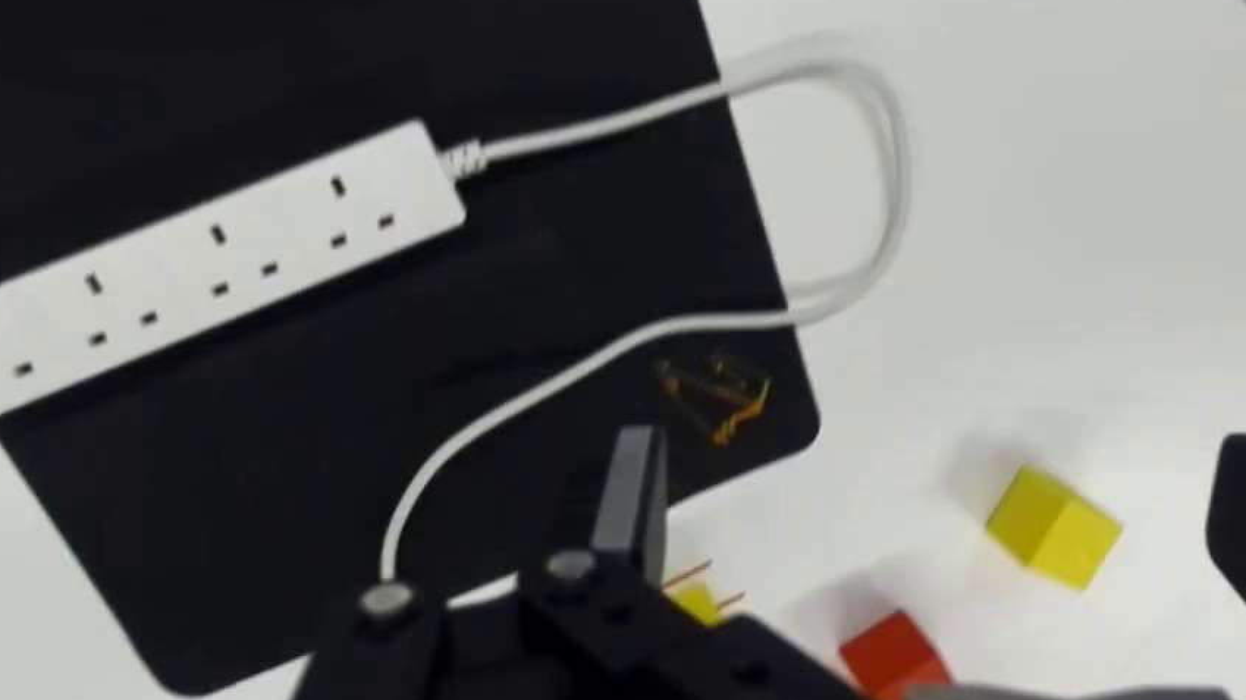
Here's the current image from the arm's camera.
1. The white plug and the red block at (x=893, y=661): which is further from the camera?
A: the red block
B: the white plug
A
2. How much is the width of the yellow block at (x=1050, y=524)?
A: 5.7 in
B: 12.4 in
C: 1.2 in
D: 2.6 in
D
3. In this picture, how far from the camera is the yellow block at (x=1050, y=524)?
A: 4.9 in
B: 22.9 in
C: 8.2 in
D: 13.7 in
B
